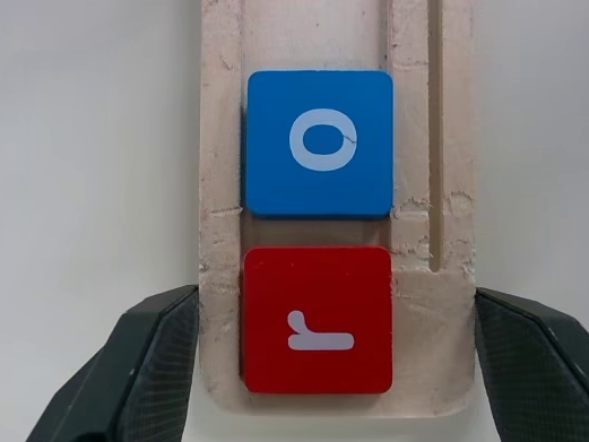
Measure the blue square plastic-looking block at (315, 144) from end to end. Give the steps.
Actual size ≈ 3.2 cm
Endpoints: (245, 144), (392, 144)
Size in pixels = 392 − 245 = 147 px
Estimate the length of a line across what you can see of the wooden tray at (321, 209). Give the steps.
Actual size ≈ 6.1 cm
Endpoints: (200, 209), (473, 209)
Size in pixels = 473 − 200 = 273 px
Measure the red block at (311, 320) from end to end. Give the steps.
Actual size ≈ 3.1 cm
Endpoints: (243, 320), (391, 320)
Size in pixels = 391 − 243 = 148 px
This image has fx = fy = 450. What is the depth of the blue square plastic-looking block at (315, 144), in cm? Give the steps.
Distance from the camera = focal length × actual size / size in pixels = 450 × 3.2 / 147 = 9.8 cm
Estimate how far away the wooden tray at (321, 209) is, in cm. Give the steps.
Distance from the camera = focal length × actual size / size in pixels = 450 × 6.1 / 273 = 10.1 cm
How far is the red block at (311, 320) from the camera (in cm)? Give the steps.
Distance from the camera = focal length × actual size / size in pixels = 450 × 3.1 / 148 = 9.4 cm
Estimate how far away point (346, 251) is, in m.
0.094
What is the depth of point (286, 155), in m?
0.096
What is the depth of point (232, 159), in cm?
10.0
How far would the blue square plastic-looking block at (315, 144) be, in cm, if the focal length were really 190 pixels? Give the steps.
Distance from the camera = focal length × actual size / size in pixels = 190 × 3.2 / 147 = 4.1 cm
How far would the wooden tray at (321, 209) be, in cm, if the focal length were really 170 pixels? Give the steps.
Distance from the camera = focal length × actual size / size in pixels = 170 × 6.1 / 273 = 3.8 cm
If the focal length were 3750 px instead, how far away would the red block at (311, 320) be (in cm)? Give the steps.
Distance from the camera = focal length × actual size / size in pixels = 3750 × 3.1 / 148 = 78.5 cm
